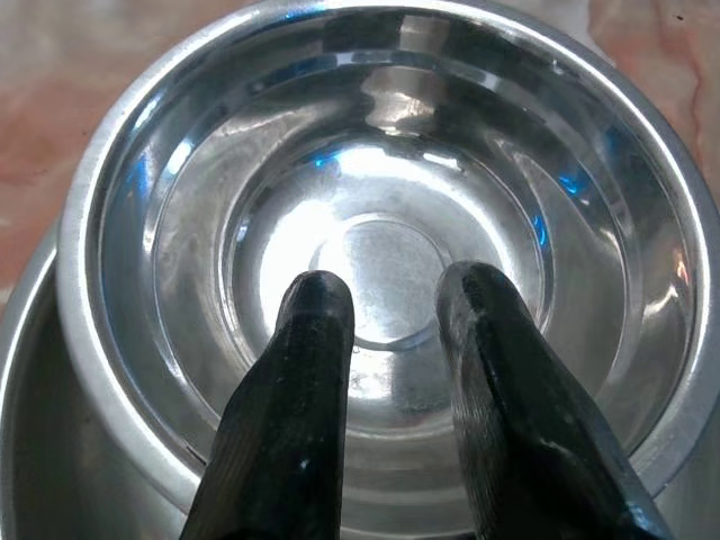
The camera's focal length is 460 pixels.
what depth is the point at <686, 510> at
Tell me briefly.
=> Roughly 114 mm from the viewpoint.
Quick sanity check: the point at <246, 347> more than 310 mm out from the camera? Write 1 for yes and 0 for no.
=> 0
Is the point at <370, 293> less than 230 mm away from where the picture was taken? Write 1 for yes and 0 for no.
=> 1
In this picture, how far from the camera is the point at <207, 329>? Tell me briefly.
=> It's about 121 mm away.
Please report the distance between the lens and the point at <560, 101>. Tell me briefly.
=> Roughly 128 mm.
Straight-line distance, the point at <370, 293> to the point at <176, 57>? Tell me briefly.
=> Straight line: 82 mm.
If I'm looking through this camera, how far away is the point at <176, 57>? Tell me briefly.
=> Around 112 mm.
Can you estimate how far the point at <493, 64> is from the point at <207, 329>? Tell me briefly.
=> I get 109 mm.
